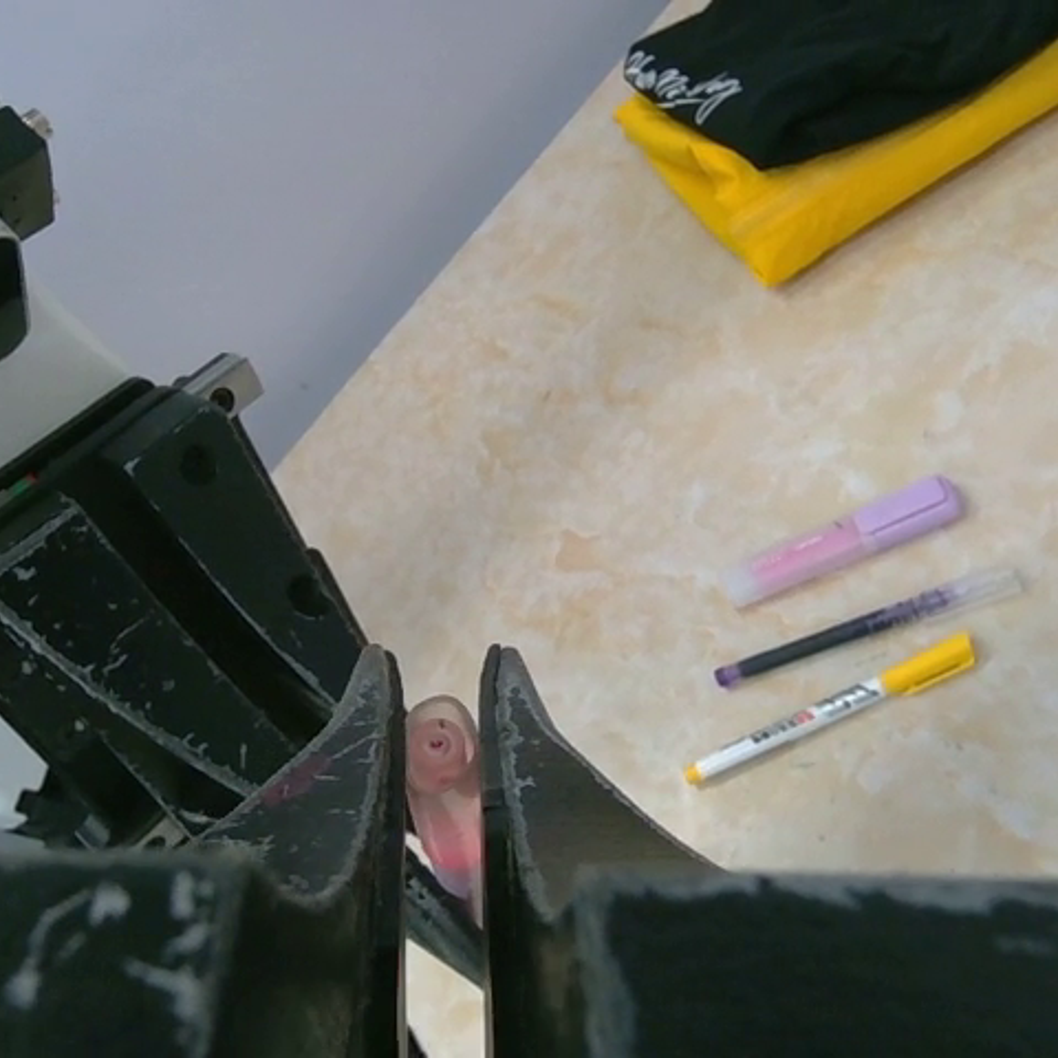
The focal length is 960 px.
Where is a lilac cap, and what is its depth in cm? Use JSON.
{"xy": [911, 512], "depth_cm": 44.3}
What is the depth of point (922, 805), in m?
0.394
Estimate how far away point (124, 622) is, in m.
0.166
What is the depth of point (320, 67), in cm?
73.3
